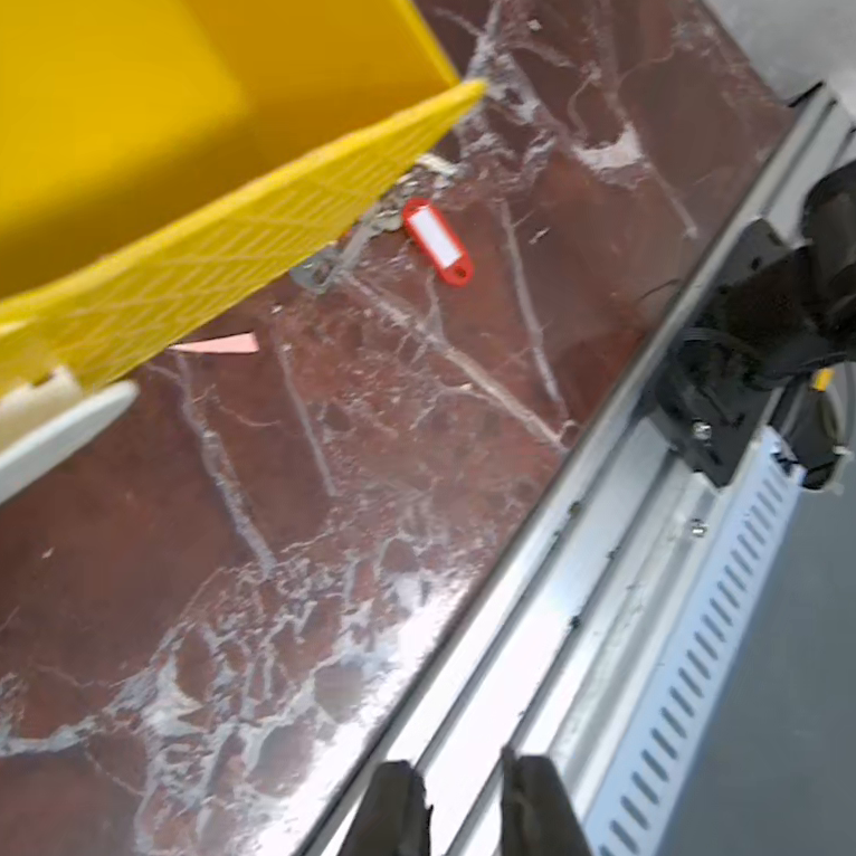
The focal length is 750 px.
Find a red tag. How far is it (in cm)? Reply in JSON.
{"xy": [427, 227], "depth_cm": 38.6}
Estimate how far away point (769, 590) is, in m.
0.431
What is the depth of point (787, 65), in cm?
68.3
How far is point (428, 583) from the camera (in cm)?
32.9
